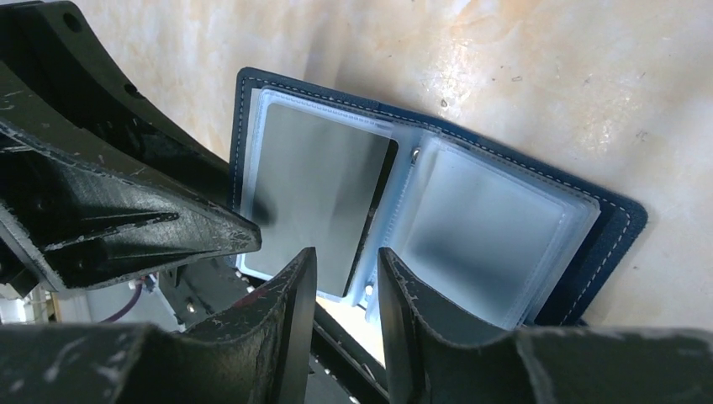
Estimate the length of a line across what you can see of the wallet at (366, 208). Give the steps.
Physical size: about 14.6 cm
Opposite edges: (230, 171), (607, 276)
Size in pixels = sqrt((607 - 230)^2 + (276 - 171)^2) = 391 px
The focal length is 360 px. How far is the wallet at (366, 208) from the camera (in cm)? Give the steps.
Distance = focal length * physical size / size in pixels = 360 * 14.6 / 391 = 13.4 cm
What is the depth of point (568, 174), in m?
0.12
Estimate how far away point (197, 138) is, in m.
0.29
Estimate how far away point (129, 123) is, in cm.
15.6
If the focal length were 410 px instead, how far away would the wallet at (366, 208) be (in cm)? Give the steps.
Distance = focal length * physical size / size in pixels = 410 * 14.6 / 391 = 15.3 cm
